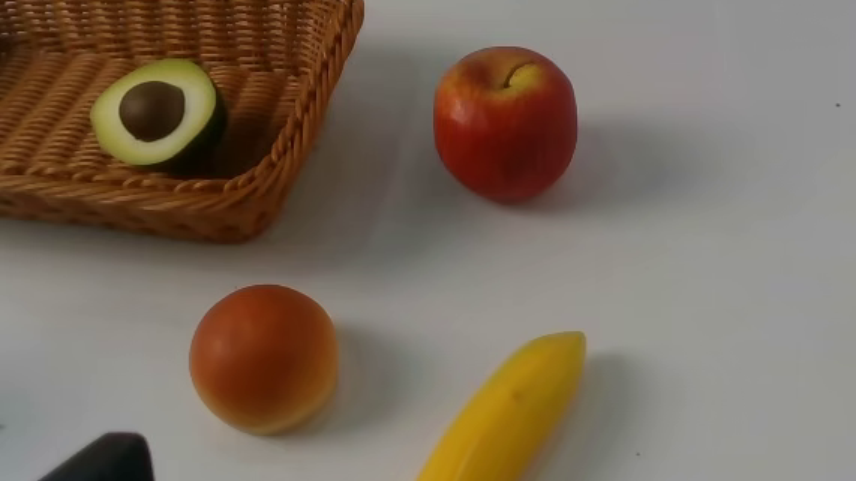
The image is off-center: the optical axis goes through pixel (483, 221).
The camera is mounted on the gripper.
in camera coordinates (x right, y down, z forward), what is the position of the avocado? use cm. [-17.7, -5.7, 50.0]
